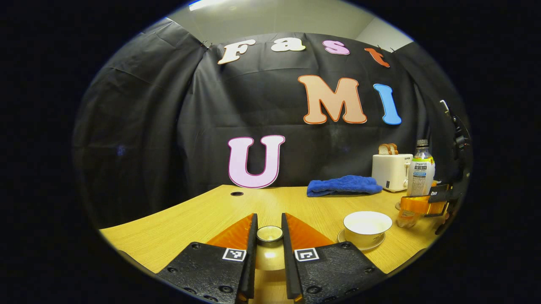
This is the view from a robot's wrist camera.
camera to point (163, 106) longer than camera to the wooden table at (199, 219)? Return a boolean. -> True
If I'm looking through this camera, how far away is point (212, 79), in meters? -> 0.682 meters.
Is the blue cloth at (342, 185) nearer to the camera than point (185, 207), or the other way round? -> Point (185, 207).
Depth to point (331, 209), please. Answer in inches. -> 13.7 inches.
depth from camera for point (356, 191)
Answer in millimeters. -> 406 millimeters.
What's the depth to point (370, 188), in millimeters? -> 389 millimeters.
